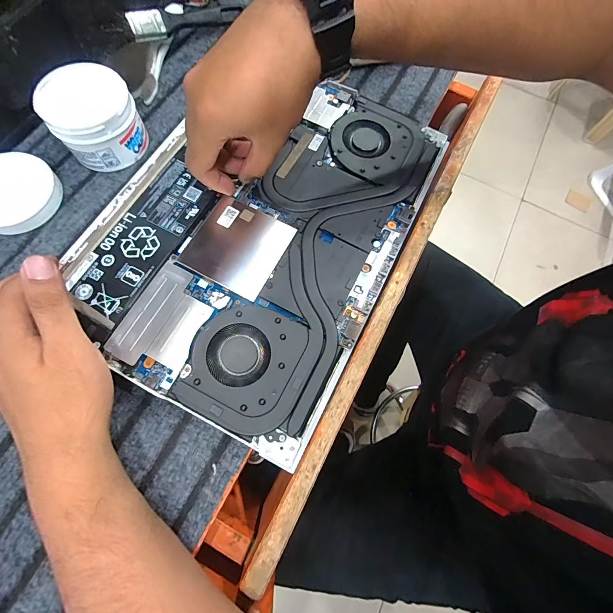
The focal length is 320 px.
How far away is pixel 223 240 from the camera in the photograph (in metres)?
0.28

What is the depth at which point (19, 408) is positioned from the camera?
0.19 m

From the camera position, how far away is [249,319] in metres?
0.26

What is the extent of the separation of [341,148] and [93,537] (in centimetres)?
35.0

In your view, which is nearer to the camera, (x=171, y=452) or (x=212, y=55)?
(x=212, y=55)

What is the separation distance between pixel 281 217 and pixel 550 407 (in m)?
0.28

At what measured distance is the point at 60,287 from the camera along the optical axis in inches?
7.98

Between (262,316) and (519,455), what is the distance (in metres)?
0.22

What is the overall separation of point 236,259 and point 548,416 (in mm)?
290

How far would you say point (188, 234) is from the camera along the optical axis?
281 millimetres

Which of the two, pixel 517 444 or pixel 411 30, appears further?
pixel 517 444

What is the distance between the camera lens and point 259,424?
0.762 feet

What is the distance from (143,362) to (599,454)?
333mm

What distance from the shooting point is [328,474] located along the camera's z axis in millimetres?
489

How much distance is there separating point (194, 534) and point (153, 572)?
5.1 cm

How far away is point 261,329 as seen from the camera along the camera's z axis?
0.837 feet

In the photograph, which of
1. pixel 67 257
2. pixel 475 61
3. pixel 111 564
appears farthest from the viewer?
pixel 67 257

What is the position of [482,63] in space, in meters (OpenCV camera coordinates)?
(0.128, -0.177, 0.231)

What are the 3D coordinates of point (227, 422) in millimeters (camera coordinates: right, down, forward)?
(-57, 84, 231)

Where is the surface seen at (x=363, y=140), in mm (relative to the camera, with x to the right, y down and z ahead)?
(58, -169, 321)

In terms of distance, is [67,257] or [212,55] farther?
[67,257]

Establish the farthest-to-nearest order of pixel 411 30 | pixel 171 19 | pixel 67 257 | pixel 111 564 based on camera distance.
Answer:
pixel 171 19
pixel 67 257
pixel 411 30
pixel 111 564

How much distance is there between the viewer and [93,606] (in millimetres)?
166
